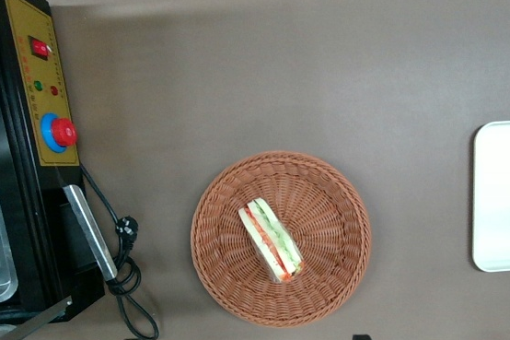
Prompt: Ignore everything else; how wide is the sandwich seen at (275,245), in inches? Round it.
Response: Probably around 2 in.

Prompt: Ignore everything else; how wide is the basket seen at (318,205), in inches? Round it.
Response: Probably around 12 in.

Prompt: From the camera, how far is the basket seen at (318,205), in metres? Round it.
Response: I'd estimate 0.62 m.

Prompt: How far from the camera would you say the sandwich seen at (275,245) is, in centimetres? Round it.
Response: Maybe 54 cm.

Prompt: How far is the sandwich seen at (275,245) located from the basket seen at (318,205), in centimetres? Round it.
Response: 12 cm

